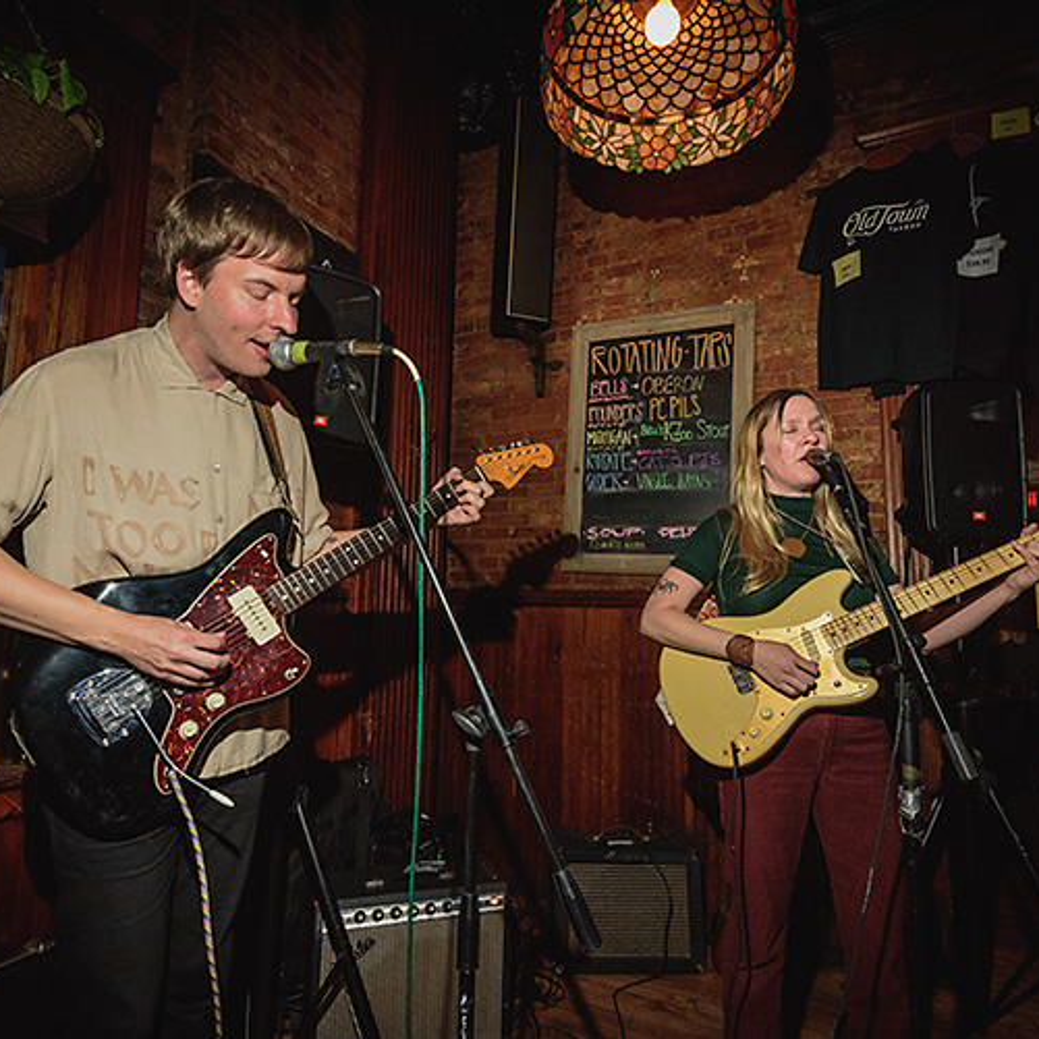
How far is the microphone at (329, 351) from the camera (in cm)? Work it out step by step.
Edge pixels: (268, 353), (392, 353)
Real size across the view ≈ 26.2 cm
Apparent size = 392 − 268 = 124 px
Focal length ≈ 700 px
Distance = focal length × real size ÷ apparent size = 700 × 26.2 ÷ 124 = 147.9 cm
